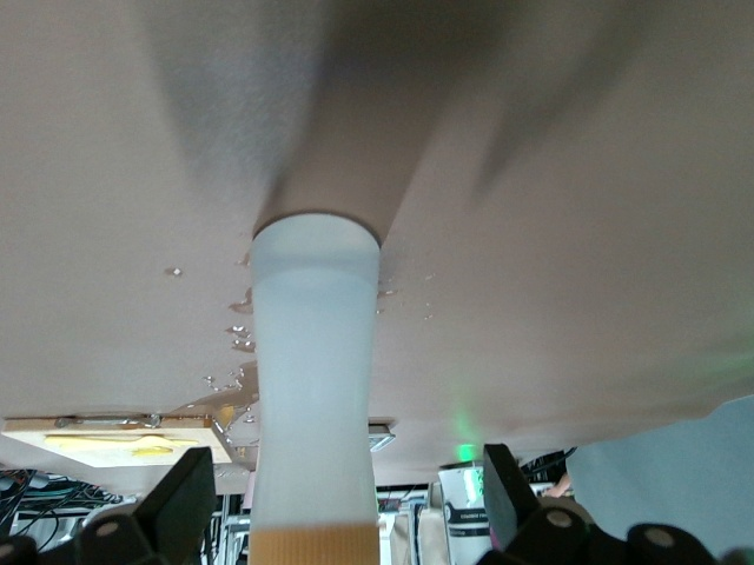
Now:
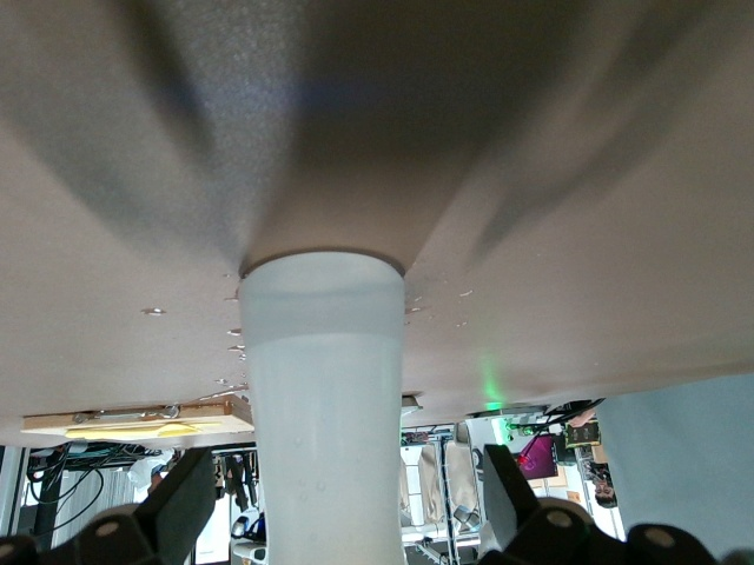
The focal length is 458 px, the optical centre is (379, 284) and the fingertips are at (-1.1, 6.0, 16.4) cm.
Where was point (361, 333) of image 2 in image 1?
[349, 276]
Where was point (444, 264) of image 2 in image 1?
[413, 236]
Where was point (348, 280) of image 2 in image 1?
[338, 244]
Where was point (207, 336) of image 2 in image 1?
[211, 311]
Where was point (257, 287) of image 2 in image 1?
[267, 241]
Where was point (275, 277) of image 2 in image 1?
[282, 235]
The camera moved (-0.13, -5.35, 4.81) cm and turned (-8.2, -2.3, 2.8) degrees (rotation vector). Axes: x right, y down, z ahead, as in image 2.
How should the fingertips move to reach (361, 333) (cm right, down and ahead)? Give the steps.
In image 1: (349, 276)
Lens distortion: small
With the camera's turn undone = (349, 276) rotated by (8.2, 2.3, -2.8) degrees = (365, 211)
Shift in y = 211 - 333 = -122 px
Pixels from centre = 211 - 284 = -73 px
Depth = (focal length * move down - pixels from centre * move ahead) / shift = (458 * (-5.35) - (-73) * 4.81) / (-122) = (-2450.3 - (-351.13)) / (-122) = -2099.17 / (-122) = 17.2 cm
Right of the camera = (x - centre x) * depth / focal length = (361 - 379) * 17.2 / 458 = -0.7 cm
Down from the camera = (y - centre y) * depth / focal length = (333 - 284) * 17.2 / 458 = 1.8 cm
From the fingertips = (right, down, depth) - fingertips = (-0.7, 1.8, 17.2) - (-1.1, 6.0, 16.4) = (0.4, -4.2, 0.8) cm
Would closing now pinch that exact spot? no
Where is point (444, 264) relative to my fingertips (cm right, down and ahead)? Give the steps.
In image 1: (413, 236)
Lens distortion: small
With the camera's turn undone = (413, 236) rotated by (8.2, 2.3, -2.8) degrees = (429, 166)
Shift in y = 166 - 264 = -98 px
Pixels from centre = 166 - 284 = -118 px
Depth = (focal length * move down - pixels from centre * move ahead) / shift = (458 * (-5.35) - (-118) * 4.81) / (-98) = (-2450.3 - (-567.58)) / (-98) = -1882.72 / (-98) = 19.2 cm
Right of the camera = (x - centre x) * depth / focal length = (444 - 379) * 19.2 / 458 = 2.7 cm
Down from the camera = (y - centre y) * depth / focal length = (264 - 284) * 19.2 / 458 = -0.8 cm
From the fingertips = (right, down, depth) - fingertips = (2.7, -0.8, 19.2) - (-1.1, 6.0, 16.4) = (3.8, -6.8, 2.8) cm
Would closing now pinch that exact spot? no
